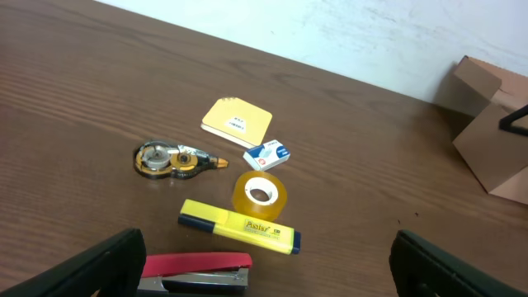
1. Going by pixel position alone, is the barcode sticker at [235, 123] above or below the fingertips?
above
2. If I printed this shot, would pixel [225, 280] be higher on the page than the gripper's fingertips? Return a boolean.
false
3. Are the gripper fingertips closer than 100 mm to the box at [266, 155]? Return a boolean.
false
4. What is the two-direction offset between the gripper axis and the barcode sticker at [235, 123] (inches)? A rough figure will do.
left by 2 in, then down by 2 in
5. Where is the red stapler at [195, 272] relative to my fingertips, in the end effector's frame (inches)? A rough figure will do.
left by 2 in, then down by 4 in, then forward by 3 in
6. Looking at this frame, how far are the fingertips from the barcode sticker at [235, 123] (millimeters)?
272 mm
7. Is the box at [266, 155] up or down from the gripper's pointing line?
down
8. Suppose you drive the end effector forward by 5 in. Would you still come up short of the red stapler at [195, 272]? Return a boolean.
false
